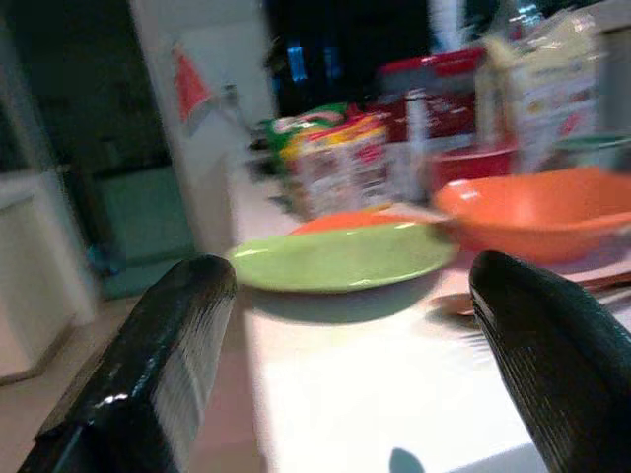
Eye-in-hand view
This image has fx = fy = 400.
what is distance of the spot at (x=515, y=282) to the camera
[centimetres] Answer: Somewhere near 8.1 cm.
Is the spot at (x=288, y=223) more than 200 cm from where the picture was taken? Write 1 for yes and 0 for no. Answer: 0
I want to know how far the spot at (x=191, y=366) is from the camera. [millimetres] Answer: Depth: 73 mm.
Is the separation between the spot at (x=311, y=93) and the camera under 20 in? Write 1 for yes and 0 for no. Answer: 0
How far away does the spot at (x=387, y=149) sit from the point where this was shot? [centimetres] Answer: That's 62.1 cm.
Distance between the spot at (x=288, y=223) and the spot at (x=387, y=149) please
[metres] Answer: About 0.195 m.
